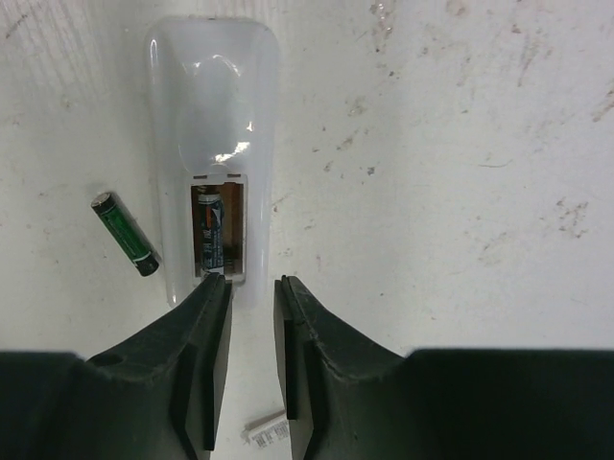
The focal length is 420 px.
Input: If an object at the centre and the dark battery located at (210,201) were listed from left to right, would the dark battery located at (210,201) be listed before or after the centre object?
Output: before
Input: If the green battery located at (108,211) were knocked straight sideways toward the closer of the photo's left and right edges, which edge would it head for, left or right?
Output: left
Input: If a tool sweeps the green battery located at (108,211) rightward in the camera image, does the green battery located at (108,211) get closer to the dark battery located at (210,201)?
Output: yes
